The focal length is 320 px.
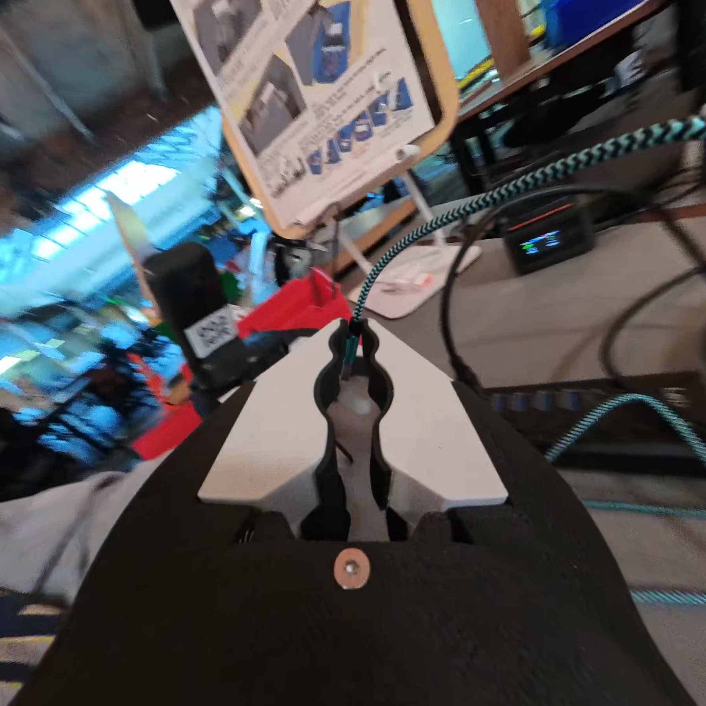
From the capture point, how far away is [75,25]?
3.23 m

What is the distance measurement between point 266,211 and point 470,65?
4.66 metres

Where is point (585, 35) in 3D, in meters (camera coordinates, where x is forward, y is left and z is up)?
(1.222, -0.918, 1.251)

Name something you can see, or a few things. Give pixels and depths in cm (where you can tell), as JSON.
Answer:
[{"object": "stand", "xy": [325, 95], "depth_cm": 40.4}, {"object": "black hub", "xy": [549, 404], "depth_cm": 18.9}, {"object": "red bin", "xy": [300, 303]}, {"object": "teal USB plug", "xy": [350, 352]}]

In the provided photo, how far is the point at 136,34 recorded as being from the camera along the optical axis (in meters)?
3.66

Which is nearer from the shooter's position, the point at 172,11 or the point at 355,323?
the point at 355,323

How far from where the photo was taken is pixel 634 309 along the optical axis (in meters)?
0.22

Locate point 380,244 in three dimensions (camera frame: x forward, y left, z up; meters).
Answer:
(0.799, -0.071, 0.278)

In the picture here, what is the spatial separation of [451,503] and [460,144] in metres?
2.31

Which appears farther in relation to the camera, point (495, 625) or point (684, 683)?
point (684, 683)

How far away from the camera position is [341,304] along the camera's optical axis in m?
0.35

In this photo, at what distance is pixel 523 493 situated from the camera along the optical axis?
0.07 m

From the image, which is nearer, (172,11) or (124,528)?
(124,528)

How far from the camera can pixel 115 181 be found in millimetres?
4978

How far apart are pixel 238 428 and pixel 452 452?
0.05 metres

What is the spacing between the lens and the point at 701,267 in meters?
0.21

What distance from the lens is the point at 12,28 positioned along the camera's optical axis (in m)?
2.87

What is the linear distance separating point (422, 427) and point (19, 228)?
6.59 m
